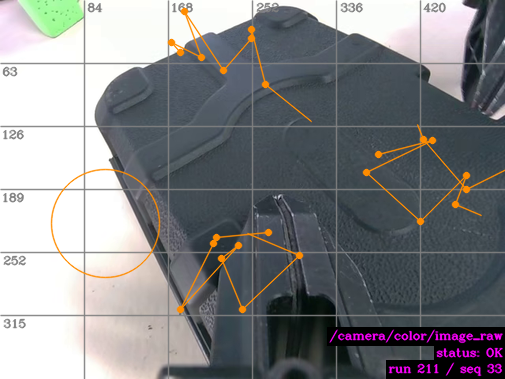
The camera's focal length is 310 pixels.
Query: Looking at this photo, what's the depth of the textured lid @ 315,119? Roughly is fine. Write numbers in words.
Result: one hundred thirty-three millimetres
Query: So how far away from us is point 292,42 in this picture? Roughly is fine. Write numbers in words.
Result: one hundred sixty-four millimetres
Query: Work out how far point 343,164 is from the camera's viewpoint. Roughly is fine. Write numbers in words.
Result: one hundred nineteen millimetres
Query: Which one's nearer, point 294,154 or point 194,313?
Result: point 194,313
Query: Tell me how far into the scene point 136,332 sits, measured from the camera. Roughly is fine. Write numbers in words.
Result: one hundred thirty-eight millimetres
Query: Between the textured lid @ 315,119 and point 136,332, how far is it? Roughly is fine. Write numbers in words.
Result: one hundred twenty-two millimetres
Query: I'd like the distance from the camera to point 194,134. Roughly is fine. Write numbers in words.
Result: one hundred thirty-three millimetres
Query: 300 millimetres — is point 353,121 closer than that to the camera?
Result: yes
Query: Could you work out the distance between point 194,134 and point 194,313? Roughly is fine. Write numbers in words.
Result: seventy-two millimetres
